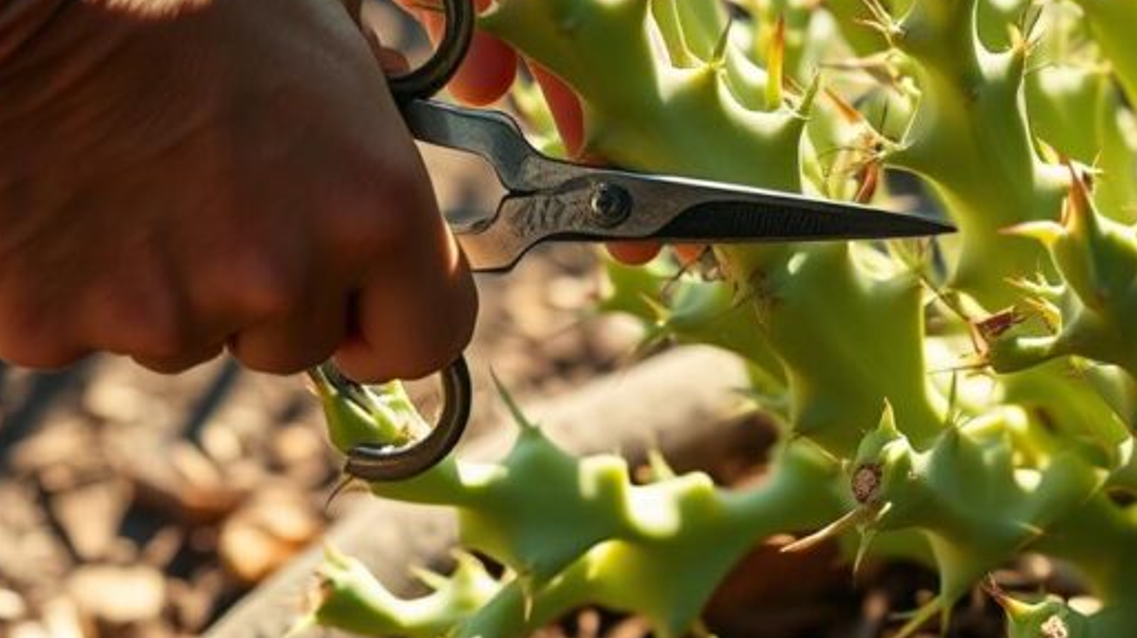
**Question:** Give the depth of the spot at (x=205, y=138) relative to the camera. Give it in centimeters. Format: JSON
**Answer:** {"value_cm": 64.1}

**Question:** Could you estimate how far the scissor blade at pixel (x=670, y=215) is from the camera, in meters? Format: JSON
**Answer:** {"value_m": 0.687}

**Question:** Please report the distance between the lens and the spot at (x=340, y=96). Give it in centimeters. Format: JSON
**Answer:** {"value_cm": 65.2}

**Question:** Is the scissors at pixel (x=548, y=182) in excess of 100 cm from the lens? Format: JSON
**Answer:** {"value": false}

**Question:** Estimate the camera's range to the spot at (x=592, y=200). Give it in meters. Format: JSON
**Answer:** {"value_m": 0.694}

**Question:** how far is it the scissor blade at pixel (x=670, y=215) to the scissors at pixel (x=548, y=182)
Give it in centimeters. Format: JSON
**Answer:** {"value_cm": 3.1}

